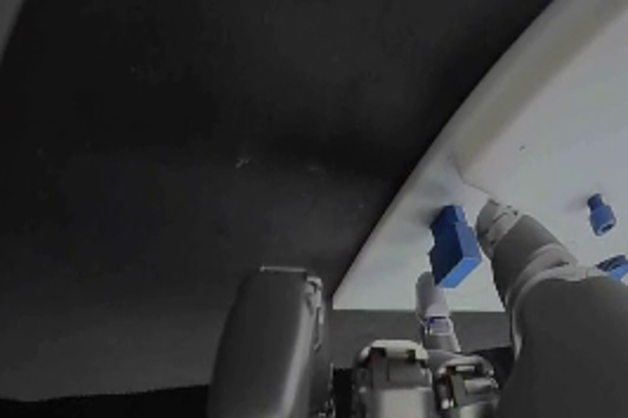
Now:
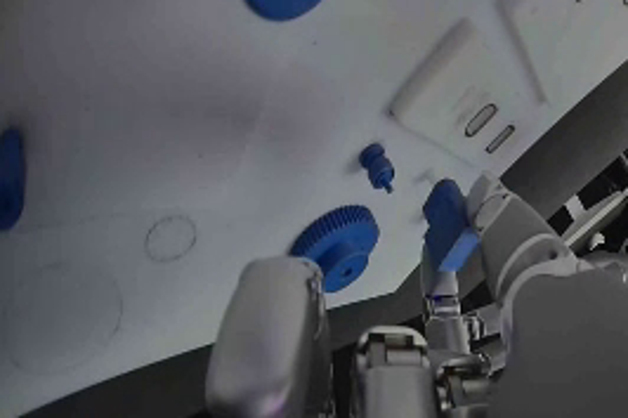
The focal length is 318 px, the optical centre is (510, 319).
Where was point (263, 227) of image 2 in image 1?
[589, 256]
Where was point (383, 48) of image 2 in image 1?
out of view
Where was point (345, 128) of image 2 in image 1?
out of view
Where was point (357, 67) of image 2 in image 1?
out of view
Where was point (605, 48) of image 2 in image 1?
out of view
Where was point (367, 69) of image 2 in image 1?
out of view
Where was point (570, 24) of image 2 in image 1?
out of view
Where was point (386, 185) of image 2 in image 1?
out of view
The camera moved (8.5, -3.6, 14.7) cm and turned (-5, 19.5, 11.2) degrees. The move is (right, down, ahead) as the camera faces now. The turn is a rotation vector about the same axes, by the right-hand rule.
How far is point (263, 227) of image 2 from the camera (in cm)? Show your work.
Same point in image 1: (589, 256)
Lens distortion: too large to triangulate
Depth ≈ 12.6 cm
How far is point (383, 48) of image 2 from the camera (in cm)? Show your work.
Same point in image 1: out of view, so can't triangulate
Depth ≈ 10.1 cm
